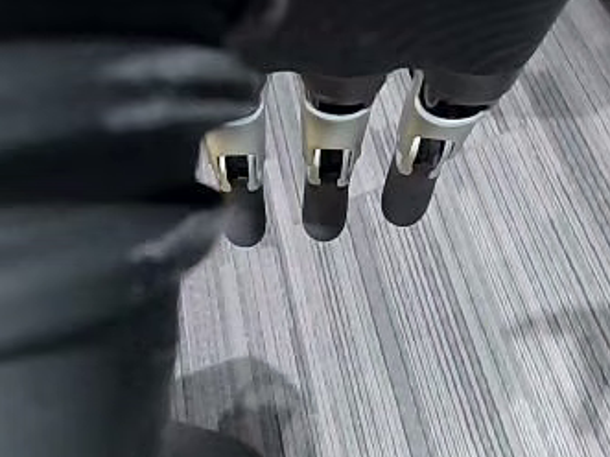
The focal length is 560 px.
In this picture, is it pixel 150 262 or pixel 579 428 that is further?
pixel 579 428

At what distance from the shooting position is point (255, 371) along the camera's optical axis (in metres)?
0.69

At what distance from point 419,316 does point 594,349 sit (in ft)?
0.58

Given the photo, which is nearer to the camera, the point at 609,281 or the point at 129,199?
the point at 129,199

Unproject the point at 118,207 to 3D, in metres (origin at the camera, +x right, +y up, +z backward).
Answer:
(-0.017, 0.002, -0.052)

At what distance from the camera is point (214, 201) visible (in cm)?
6.4

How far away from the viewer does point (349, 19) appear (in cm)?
6.9

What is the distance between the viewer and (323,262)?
2.310ft

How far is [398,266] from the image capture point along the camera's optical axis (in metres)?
0.66

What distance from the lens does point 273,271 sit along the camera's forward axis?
2.397 feet

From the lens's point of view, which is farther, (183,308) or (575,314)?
(183,308)

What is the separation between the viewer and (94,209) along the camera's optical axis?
50 mm

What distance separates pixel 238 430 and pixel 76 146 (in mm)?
672

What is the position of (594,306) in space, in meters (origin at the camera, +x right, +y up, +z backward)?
(0.291, -0.080, -0.566)

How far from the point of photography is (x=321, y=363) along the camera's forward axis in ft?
2.14

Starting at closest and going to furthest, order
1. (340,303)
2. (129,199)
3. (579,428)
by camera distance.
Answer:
(129,199), (579,428), (340,303)

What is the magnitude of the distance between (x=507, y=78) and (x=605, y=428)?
1.740 ft

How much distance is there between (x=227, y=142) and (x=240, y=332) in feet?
2.01

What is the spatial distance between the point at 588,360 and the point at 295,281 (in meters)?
0.34

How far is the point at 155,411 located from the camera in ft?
0.21

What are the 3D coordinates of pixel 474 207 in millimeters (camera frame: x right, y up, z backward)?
(196, 23, -653)

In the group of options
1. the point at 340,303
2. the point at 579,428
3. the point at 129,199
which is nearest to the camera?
the point at 129,199

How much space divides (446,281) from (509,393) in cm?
13.7
